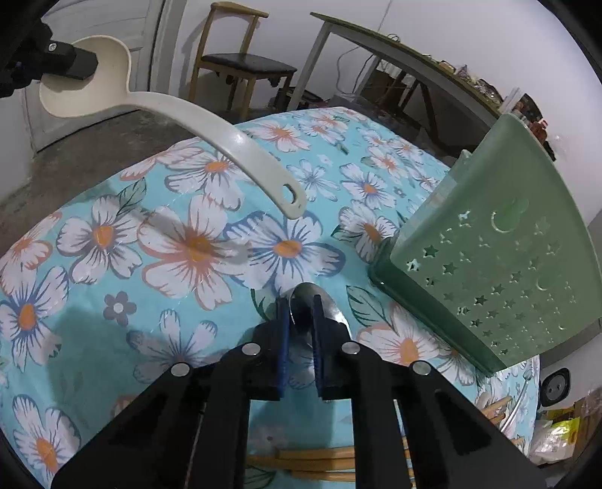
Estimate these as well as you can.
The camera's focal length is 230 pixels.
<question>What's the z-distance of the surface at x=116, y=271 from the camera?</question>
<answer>0.095 m</answer>
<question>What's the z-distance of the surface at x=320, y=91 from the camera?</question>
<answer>1.581 m</answer>
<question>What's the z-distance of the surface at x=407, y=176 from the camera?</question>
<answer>0.286 m</answer>
